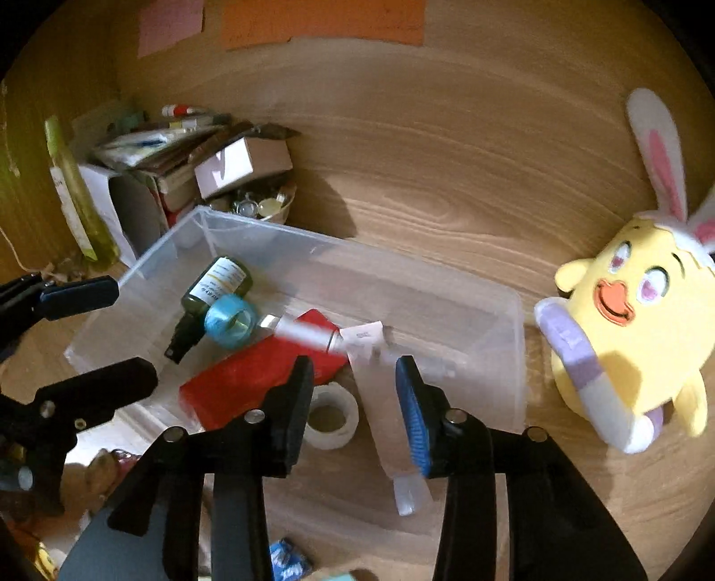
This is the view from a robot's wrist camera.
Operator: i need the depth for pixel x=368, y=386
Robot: 7.1 inches
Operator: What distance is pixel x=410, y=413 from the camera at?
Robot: 3.5 inches
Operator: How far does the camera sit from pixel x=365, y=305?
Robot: 8.5 inches
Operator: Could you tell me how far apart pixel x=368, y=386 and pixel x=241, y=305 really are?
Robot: 4.1 inches
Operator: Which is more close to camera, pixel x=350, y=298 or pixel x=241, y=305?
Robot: pixel x=241, y=305
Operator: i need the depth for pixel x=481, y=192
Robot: 8.7 inches
